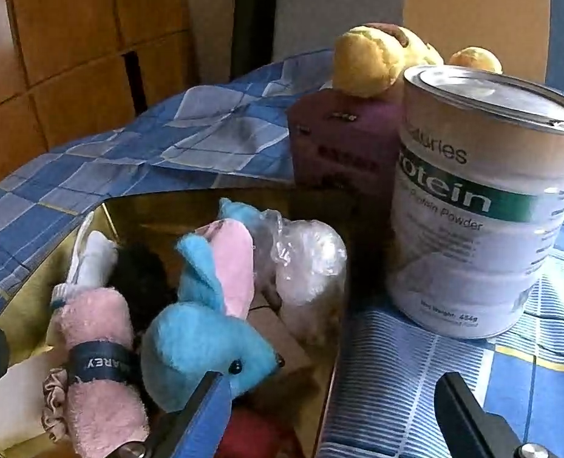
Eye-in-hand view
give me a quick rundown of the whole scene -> An open box holding soft toys, a pink rolled item and some clear plastic sits on a blue checked cloth. To its right is a large protein powder can, with a dark reddish box and bread-like items behind it. Dark gripper tips show along the bottom edge.
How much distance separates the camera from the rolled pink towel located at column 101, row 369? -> approximately 192 millimetres
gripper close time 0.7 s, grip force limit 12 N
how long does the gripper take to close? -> 0.7 s
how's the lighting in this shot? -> fairly dim, a bit uneven
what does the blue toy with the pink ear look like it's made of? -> It looks like soft plush fabric.
